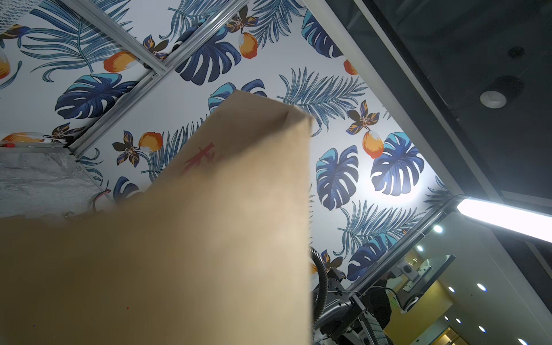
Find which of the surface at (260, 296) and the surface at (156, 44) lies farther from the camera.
The surface at (156, 44) is the farther one.
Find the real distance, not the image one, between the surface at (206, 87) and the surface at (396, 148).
Around 0.737 metres, point to point.
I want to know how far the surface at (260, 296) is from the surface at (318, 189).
Looks like 0.682 metres.
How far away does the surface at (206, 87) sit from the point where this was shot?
Roughly 0.711 metres.
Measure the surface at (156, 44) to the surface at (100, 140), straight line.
It comes to 0.393 metres.
